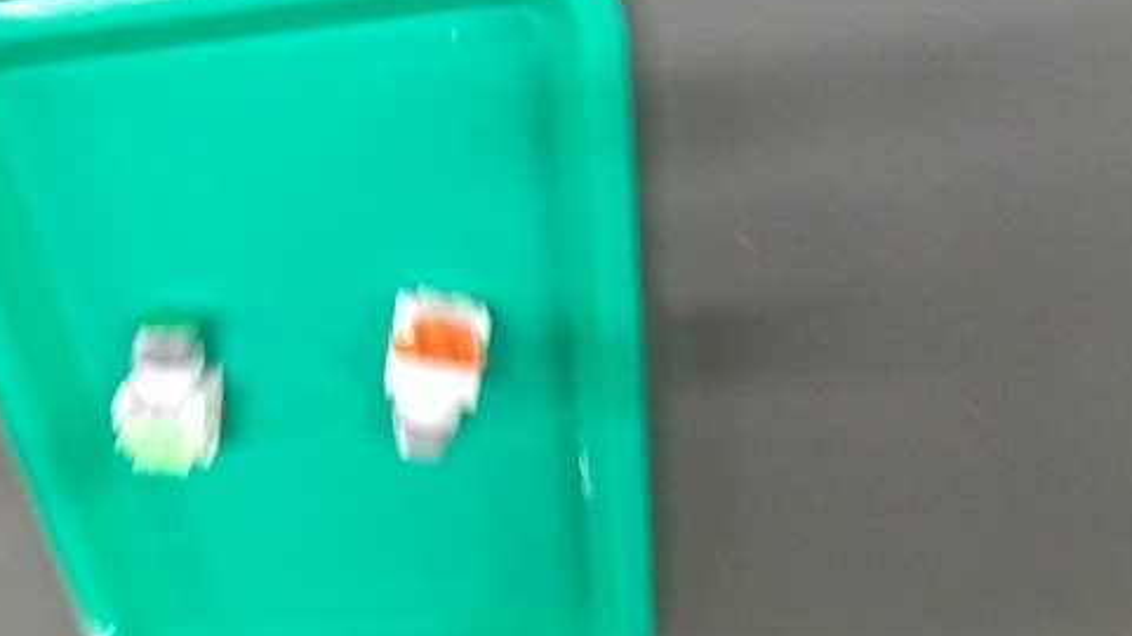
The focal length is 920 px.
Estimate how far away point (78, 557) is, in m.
0.412
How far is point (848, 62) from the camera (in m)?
0.332
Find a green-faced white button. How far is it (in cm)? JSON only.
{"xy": [165, 399], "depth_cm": 37.6}
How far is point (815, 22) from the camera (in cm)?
32.6
